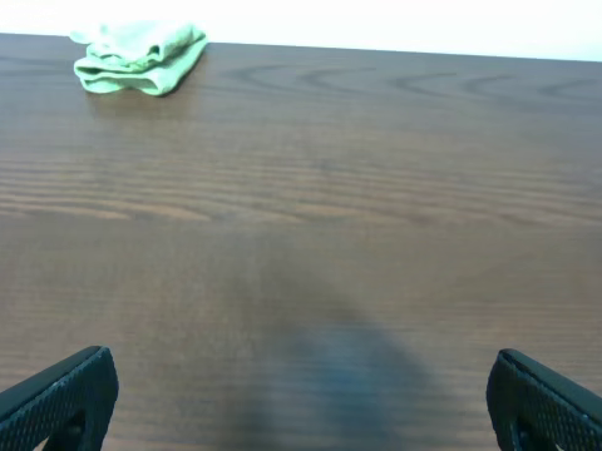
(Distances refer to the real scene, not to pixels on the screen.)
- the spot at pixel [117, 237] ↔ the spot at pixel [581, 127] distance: 0.498 metres.
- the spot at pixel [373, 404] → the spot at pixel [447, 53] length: 0.532 metres.
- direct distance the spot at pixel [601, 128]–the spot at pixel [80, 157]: 0.554 metres.
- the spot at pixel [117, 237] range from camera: 0.299 metres.
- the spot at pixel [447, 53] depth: 0.589 metres.
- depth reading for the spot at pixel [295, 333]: 0.253 metres.
